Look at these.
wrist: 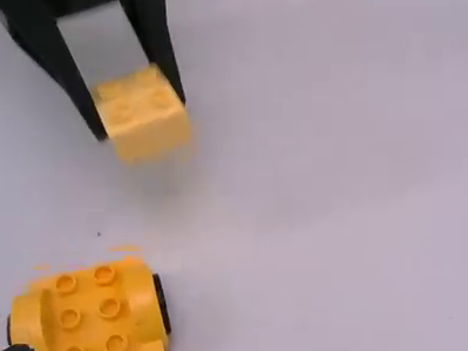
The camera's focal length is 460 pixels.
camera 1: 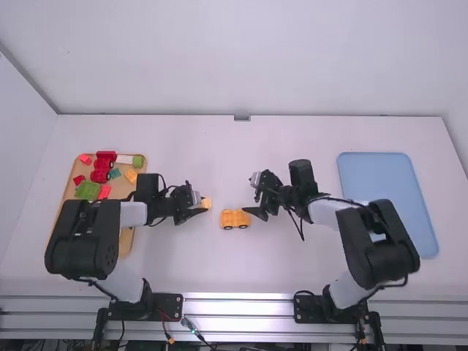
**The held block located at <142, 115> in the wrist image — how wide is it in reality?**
32 millimetres

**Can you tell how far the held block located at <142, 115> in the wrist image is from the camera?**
185 millimetres

